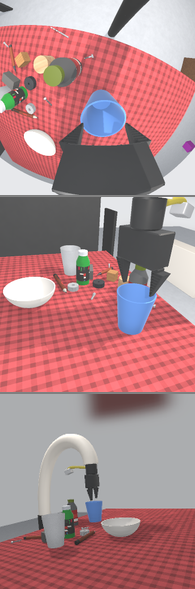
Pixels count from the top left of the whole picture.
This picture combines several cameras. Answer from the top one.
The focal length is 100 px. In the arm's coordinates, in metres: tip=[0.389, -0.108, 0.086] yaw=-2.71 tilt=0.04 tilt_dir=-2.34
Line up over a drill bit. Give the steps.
Drill bit: at (60, 32)
Where the gripper would land: (101, 101)
Error right in the picture ≈ -0.110 m
Error up in the picture ≈ 0.187 m
Picture right, in the arm's axes = (cos(yaw), sin(yaw)) = (cos(-2.71), sin(-2.71)) = (-0.908, -0.418)
Picture up, in the arm's axes = (-sin(yaw), cos(yaw)) = (0.418, -0.908)
Move = error right × picture right + error up × picture up = -0.110 × (-0.908, -0.418) + 0.187 × (0.418, -0.908) = (0.178, -0.124) m
Goal = tip + move = (0.389, -0.108) + (0.178, -0.124) = (0.567, -0.232) m
Length of the move = √(0.178² + (-0.124)²) = 0.217 m
Lined up before moving (within 0.02 m)? 0.217 ≥ 0.02, so no
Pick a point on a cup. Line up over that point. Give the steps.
Cup: at (103, 115)
Where the gripper would land: (101, 101)
Error right in the picture ≈ 0.004 m
Error up in the picture ≈ -0.029 m
Picture right, in the arm's axes = (cos(yaw), sin(yaw)) = (cos(-2.71), sin(-2.71)) = (-0.908, -0.418)
Picture up, in the arm's axes = (-sin(yaw), cos(yaw)) = (0.418, -0.908)
Move = error right × picture right + error up × picture up = 0.004 × (-0.908, -0.418) + (-0.029) × (0.418, -0.908) = (-0.016, 0.025) m
Goal = tip + move = (0.389, -0.108) + (-0.016, 0.025) = (0.373, -0.083) m
Length of the move = √((-0.016)² + 0.025²) = 0.030 m
Lined up before moving (within 0.02 m)? 0.030 ≥ 0.02, so no
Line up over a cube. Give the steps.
Cube: at (22, 59)
Where the gripper would land: (101, 101)
Error right in the picture ≈ -0.217 m
Error up in the picture ≈ 0.126 m
Picture right, in the arm's axes = (cos(yaw), sin(yaw)) = (cos(-2.71), sin(-2.71)) = (-0.908, -0.418)
Picture up, in the arm's axes = (-sin(yaw), cos(yaw)) = (0.418, -0.908)
Move = error right × picture right + error up × picture up = -0.217 × (-0.908, -0.418) + 0.126 × (0.418, -0.908) = (0.250, -0.024) m
Goal = tip + move = (0.389, -0.108) + (0.250, -0.024) = (0.639, -0.132) m
Length of the move = √(0.250² + (-0.024)²) = 0.251 m
Lined up before moving (within 0.02 m)? 0.251 ≥ 0.02, so no
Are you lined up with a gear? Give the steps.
Gear: at (30, 83)
Where the gripper would land: (101, 101)
Error right in the picture ≈ -0.207 m
Error up in the picture ≈ 0.055 m
Picture right, in the arm's axes = (cos(yaw), sin(yaw)) = (cos(-2.71), sin(-2.71)) = (-0.908, -0.418)
Picture up, in the arm's axes = (-sin(yaw), cos(yaw)) = (0.418, -0.908)
Move = error right × picture right + error up × picture up = -0.207 × (-0.908, -0.418) + 0.055 × (0.418, -0.908) = (0.211, 0.037) m
Goal = tip + move = (0.389, -0.108) + (0.211, 0.037) = (0.600, -0.071) m
Length of the move = √(0.211² + 0.037²) = 0.214 m
Lined up (within 0.02 m)? 0.214 ≥ 0.02, so no
